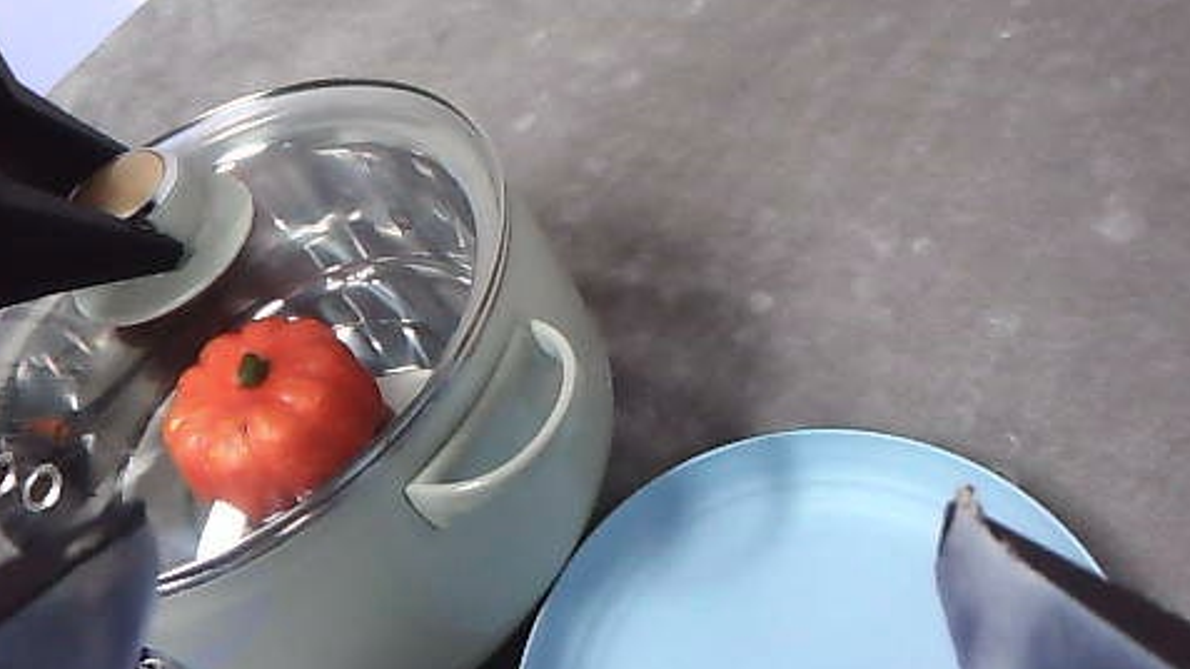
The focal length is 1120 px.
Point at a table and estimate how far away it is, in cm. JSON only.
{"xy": [934, 93], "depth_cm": 54.4}
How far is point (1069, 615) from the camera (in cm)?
10.4
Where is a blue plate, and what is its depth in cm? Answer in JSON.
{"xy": [784, 667], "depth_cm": 39.1}
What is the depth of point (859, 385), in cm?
45.5
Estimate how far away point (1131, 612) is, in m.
0.102
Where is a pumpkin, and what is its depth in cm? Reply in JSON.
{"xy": [273, 413], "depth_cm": 41.3}
